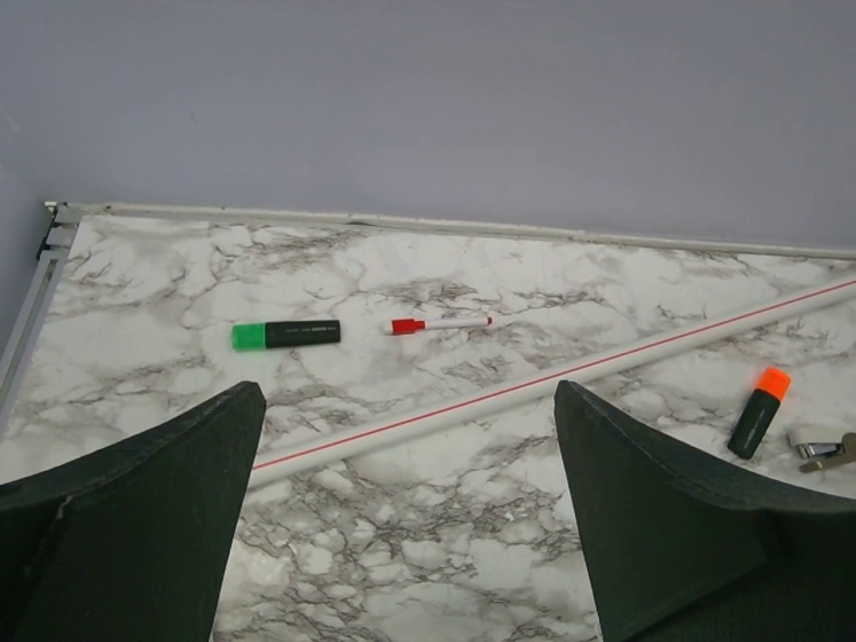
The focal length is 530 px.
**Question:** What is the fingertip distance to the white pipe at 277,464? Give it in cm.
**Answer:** About 36.6 centimeters

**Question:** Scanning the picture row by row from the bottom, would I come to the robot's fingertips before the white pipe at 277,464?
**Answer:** No

